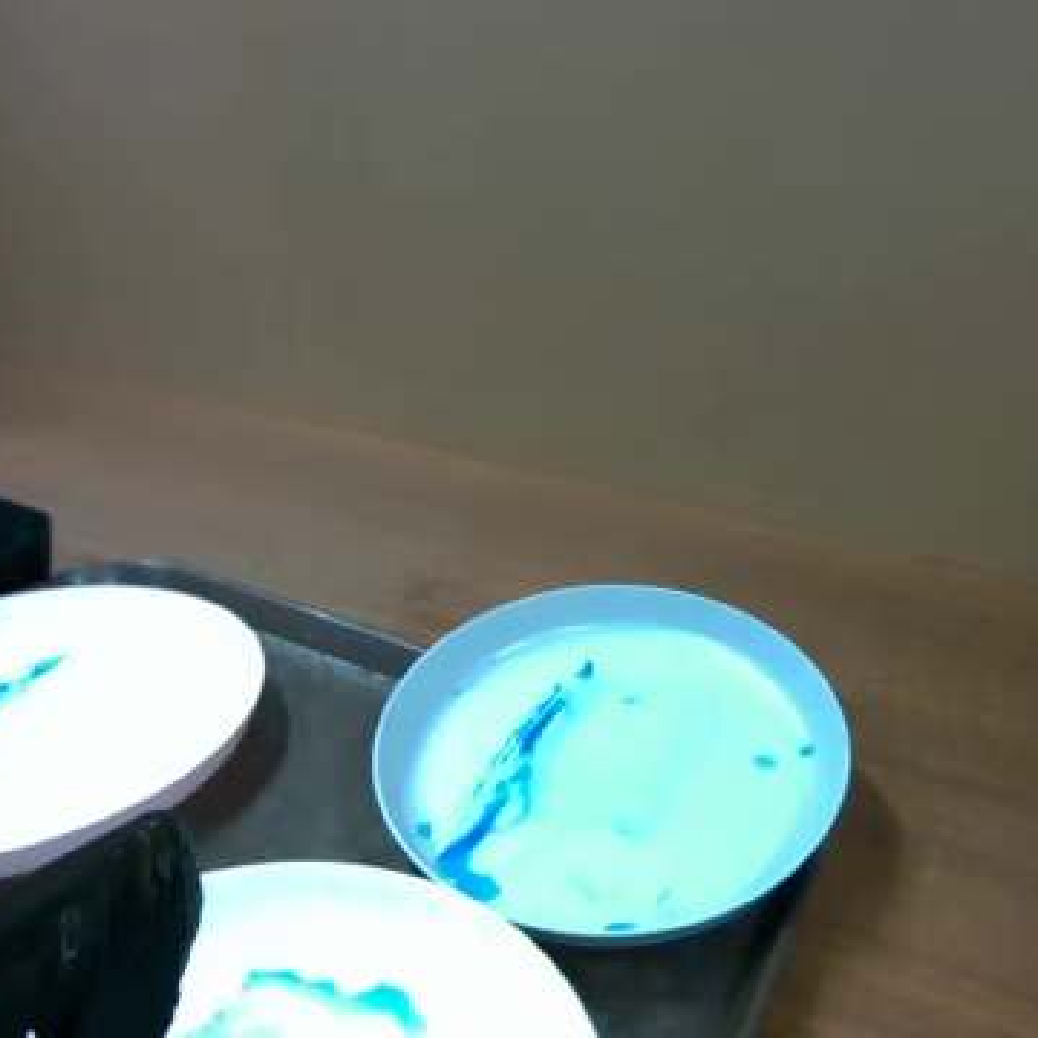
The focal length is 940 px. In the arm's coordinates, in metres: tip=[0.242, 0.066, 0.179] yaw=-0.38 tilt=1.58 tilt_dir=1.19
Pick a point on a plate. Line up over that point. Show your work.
Plate: pixel (615, 736)
Spot straight below the gripper: below the picture
Offset right in the picture ≈ -0.001 m
Offset up in the picture ≈ 0.244 m
Picture right, in the arm's axes = (cos(yaw), sin(yaw)) = (cos(-0.38), sin(-0.38)) = (0.929, -0.371)
Picture up, in the arm's axes = (-sin(yaw), cos(yaw)) = (0.371, 0.929)
Move = offset right × picture right + offset up × picture up = -0.001 × (0.929, -0.371) + 0.244 × (0.371, 0.929) = (0.090, 0.227) m
New position = tip + move = (0.242, 0.066) + (0.090, 0.227) = (0.332, 0.293) m
Distance to move = √(0.090² + 0.227²) = 0.244 m
Lined up before the move (within 0.02 m)? 0.244 ≥ 0.02, so no
